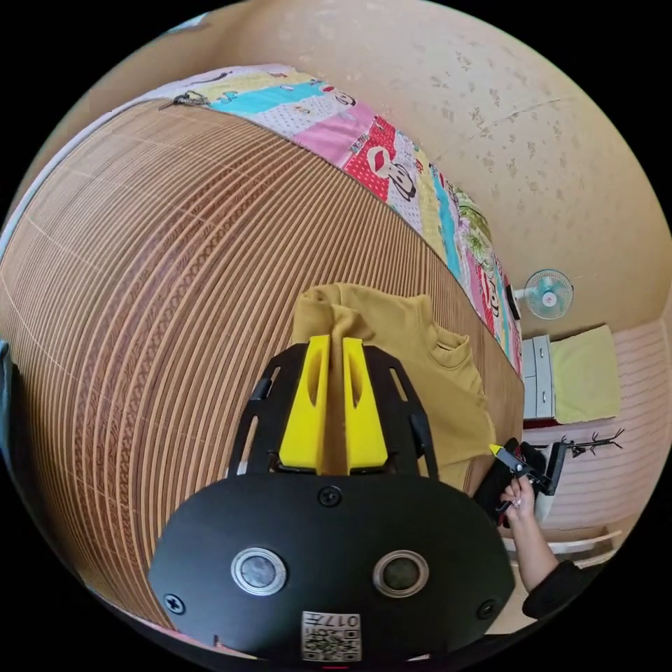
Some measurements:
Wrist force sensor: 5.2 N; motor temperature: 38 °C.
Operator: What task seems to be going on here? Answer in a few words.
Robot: Folding a garment
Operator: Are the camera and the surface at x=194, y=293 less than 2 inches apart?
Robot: no
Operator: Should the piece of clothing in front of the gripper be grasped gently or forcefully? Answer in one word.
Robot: Gently
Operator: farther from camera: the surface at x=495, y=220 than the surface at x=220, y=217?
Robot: yes
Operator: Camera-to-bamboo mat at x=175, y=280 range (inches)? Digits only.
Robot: 5
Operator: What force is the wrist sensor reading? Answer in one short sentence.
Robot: The wrist force sensor reads 5.2 N.
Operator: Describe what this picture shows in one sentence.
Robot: A black gripper with yellow fingers reaches toward a mustard-colored top lying on a brown slatted mat, with a colorful patchwork fabric along the wall, a fan in the background and a person's hand holding another gripper at the right.
